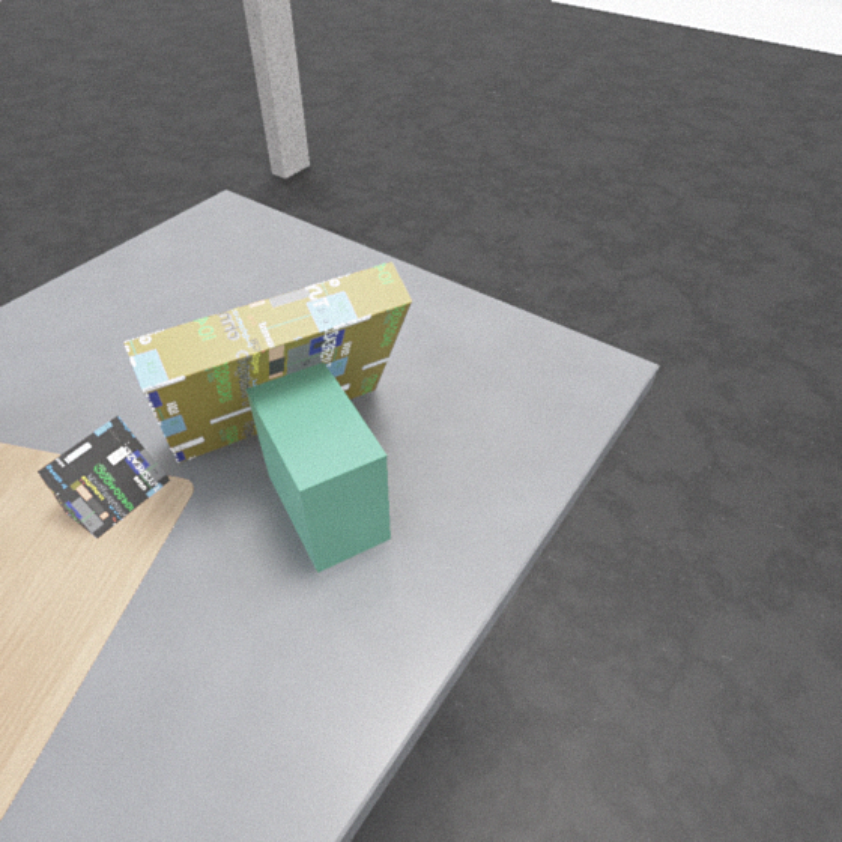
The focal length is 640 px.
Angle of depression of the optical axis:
47°
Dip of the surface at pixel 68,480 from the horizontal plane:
52°
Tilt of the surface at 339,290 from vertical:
64°
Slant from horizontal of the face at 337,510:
90°
